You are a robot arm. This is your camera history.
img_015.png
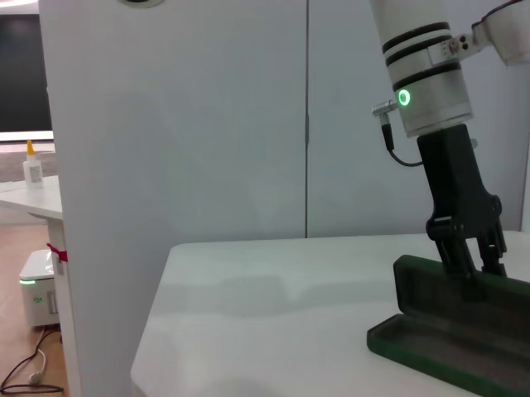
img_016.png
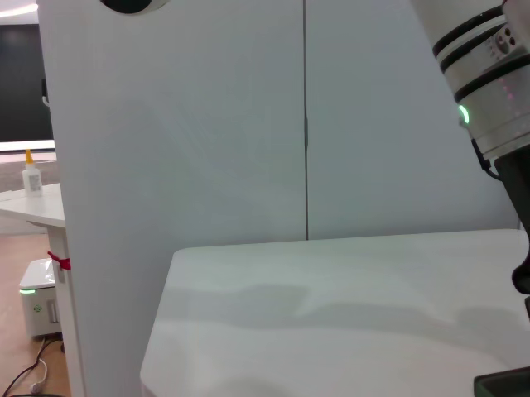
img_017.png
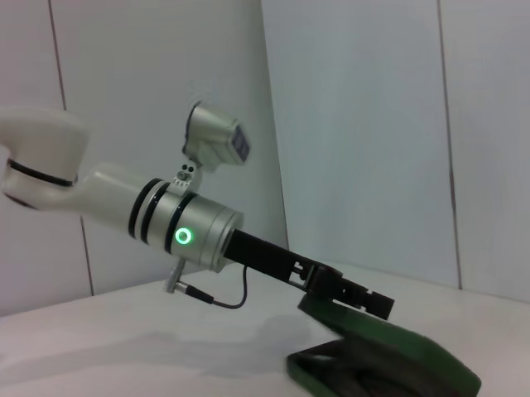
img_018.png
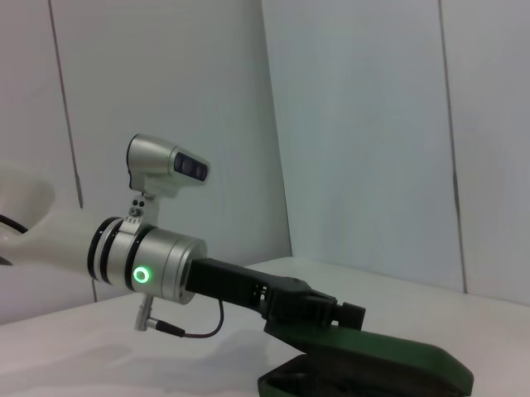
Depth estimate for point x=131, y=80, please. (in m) 0.793 m
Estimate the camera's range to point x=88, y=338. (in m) 0.624 m
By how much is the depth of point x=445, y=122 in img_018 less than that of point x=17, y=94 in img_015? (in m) 3.089 m
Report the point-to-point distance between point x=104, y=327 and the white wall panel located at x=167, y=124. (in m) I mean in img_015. 0.348 m
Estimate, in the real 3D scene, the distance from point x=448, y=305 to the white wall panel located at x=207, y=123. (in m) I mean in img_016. 0.427 m
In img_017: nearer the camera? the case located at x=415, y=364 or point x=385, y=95 The case located at x=415, y=364
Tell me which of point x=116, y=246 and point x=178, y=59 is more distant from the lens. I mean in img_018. Point x=178, y=59
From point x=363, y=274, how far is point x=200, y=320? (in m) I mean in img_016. 0.239 m
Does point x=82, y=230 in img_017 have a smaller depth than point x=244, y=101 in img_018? Yes
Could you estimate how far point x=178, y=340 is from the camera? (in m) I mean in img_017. 0.567 m
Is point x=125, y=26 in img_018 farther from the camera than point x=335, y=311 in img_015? Yes
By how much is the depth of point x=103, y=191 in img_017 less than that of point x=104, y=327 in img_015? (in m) 0.422 m
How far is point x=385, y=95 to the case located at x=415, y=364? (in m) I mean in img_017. 0.401 m
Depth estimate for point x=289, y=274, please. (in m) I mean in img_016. 0.669 m
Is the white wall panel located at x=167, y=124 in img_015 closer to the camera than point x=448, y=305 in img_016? No
